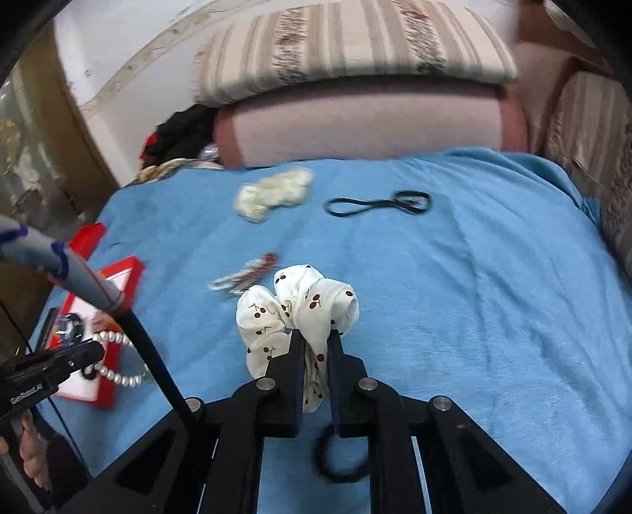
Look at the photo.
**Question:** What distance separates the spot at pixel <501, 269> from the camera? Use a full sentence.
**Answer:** The z-distance from the camera to the spot at pixel <501, 269> is 208 mm.

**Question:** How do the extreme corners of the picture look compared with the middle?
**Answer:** much darker

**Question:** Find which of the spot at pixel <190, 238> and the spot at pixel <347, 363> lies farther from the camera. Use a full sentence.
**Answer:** Ranking the spot at pixel <190, 238> and the spot at pixel <347, 363> by depth, the farther comes out as the spot at pixel <190, 238>.

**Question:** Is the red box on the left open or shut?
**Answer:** open

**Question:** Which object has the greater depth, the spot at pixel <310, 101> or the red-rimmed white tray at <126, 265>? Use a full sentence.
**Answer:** Between the spot at pixel <310, 101> and the red-rimmed white tray at <126, 265>, the more distant from the lens is the spot at pixel <310, 101>.

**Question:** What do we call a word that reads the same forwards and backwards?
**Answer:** It is called a palindrome.

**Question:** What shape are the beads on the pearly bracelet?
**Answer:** round

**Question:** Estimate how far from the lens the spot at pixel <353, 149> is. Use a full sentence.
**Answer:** Along the camera's viewing axis, the spot at pixel <353, 149> is 478 mm out.

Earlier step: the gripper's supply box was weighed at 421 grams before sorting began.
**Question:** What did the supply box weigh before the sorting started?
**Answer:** 421 grams

